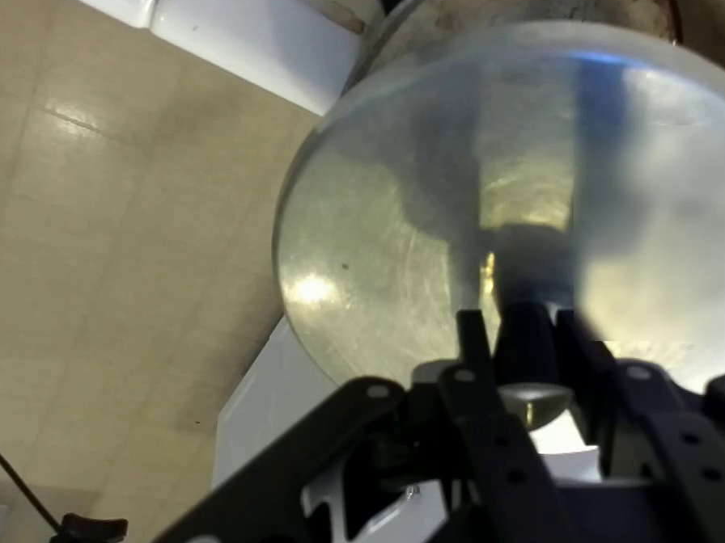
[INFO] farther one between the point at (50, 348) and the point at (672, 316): the point at (50, 348)
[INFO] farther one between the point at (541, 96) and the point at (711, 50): the point at (711, 50)
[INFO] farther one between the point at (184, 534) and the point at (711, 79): the point at (711, 79)
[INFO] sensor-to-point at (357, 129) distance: 14.4cm
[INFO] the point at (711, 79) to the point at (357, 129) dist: 8.1cm
